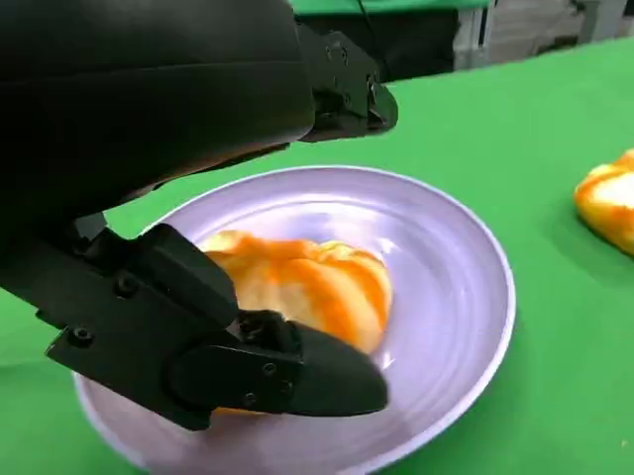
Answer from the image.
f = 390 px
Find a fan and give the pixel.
No fan in view, so I can't say.
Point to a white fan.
I don't see any white fan in this image.
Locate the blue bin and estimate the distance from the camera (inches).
No blue bin in view, so I can't say.
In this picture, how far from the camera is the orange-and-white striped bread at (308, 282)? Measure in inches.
It's roughly 5.7 inches from the lens.
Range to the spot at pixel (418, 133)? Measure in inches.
The camera is 14.4 inches from the spot at pixel (418, 133).
